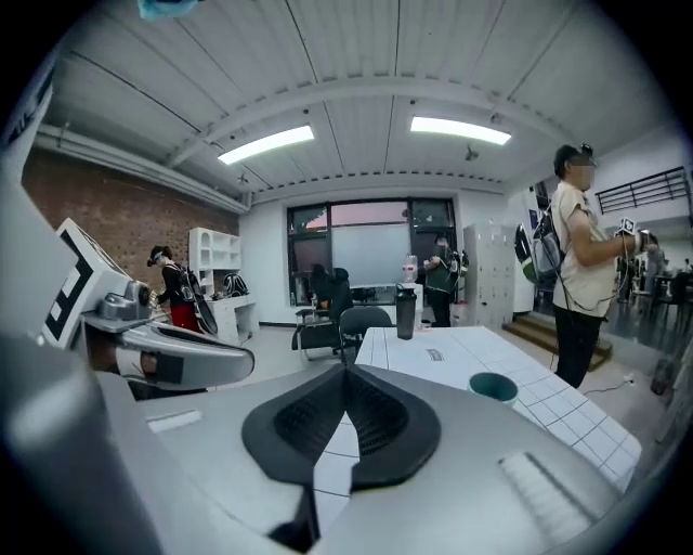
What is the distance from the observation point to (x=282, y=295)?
10.352 ft

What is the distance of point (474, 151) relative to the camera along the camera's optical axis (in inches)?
54.55

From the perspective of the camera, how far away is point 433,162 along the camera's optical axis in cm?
218.9

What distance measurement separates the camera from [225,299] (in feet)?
7.225

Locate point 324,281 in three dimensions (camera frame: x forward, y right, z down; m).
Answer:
(2.600, -0.356, -0.010)

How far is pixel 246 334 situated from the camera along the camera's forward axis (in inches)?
106.18

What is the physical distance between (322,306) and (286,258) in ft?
4.598

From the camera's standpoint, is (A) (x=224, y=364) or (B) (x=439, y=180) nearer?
(A) (x=224, y=364)

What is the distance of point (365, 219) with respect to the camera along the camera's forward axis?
3.170 m

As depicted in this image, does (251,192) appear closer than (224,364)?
No

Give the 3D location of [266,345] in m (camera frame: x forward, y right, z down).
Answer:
(2.368, -1.266, 1.006)

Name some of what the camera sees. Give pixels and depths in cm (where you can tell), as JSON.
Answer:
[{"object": "person", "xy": [578, 272]}, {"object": "cup", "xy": [493, 385]}, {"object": "black bottle", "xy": [406, 315], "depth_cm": 63.9}]

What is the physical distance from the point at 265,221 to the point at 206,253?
136.6cm

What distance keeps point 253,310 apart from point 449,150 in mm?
4339

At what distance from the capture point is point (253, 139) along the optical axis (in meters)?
1.275

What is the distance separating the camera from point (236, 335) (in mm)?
2330

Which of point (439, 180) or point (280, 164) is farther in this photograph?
point (439, 180)

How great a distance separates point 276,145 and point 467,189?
3297 millimetres
